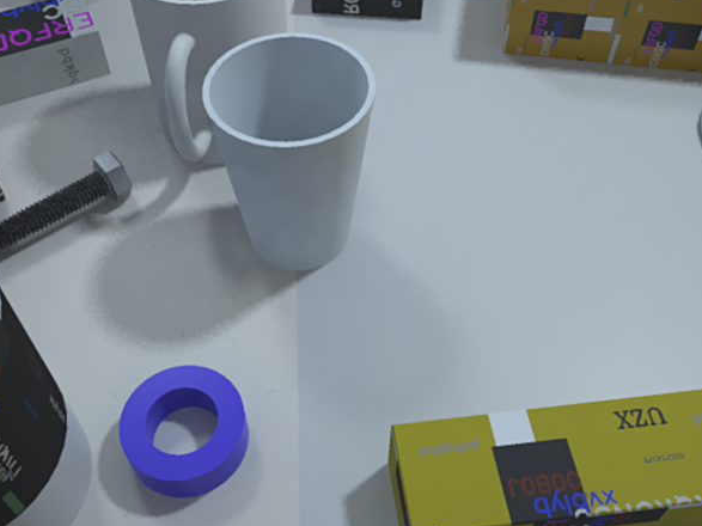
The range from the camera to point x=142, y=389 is 35.5 centimetres.
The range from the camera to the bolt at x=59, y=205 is 42.6 centimetres.
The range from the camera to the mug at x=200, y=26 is 38.9 centimetres.
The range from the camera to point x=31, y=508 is 30.4 centimetres.
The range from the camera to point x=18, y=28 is 49.0 centimetres.
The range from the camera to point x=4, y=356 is 25.9 centimetres.
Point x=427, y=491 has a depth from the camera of 30.8 centimetres.
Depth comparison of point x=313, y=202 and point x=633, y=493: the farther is point x=313, y=202.
